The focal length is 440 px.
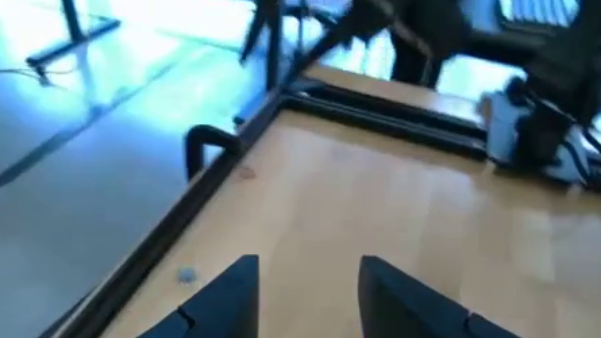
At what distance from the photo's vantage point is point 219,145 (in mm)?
564

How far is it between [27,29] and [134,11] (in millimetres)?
744

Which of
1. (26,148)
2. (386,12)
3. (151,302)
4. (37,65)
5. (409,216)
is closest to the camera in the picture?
(386,12)

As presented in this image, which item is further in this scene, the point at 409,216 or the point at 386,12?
the point at 409,216

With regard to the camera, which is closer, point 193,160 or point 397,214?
point 397,214

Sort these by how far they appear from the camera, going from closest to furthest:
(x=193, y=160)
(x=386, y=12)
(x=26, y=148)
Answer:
(x=386, y=12)
(x=193, y=160)
(x=26, y=148)

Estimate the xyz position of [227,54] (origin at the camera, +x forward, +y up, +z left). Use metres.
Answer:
(2.848, 0.731, 0.475)

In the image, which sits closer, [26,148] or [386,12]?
[386,12]

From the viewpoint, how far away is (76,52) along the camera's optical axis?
106.29 inches

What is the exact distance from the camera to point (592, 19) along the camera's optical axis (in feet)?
1.688

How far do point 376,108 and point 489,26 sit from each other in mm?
328

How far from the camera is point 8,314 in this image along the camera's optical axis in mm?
1256

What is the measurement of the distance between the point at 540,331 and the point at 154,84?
2.392m

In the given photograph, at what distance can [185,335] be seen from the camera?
62mm

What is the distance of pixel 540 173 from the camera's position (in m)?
0.591

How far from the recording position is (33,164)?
5.990 feet

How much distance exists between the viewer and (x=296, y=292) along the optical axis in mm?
423

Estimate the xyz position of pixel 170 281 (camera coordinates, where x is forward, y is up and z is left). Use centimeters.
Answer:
(41.6, -11.1, 12.8)

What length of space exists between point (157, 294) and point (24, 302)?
3.920 ft

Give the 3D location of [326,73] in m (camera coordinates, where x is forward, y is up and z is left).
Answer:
(0.778, 0.164, -0.043)

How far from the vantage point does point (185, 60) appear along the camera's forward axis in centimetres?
272.6

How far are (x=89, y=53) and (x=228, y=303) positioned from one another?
3029mm

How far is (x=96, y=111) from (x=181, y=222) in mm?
1995
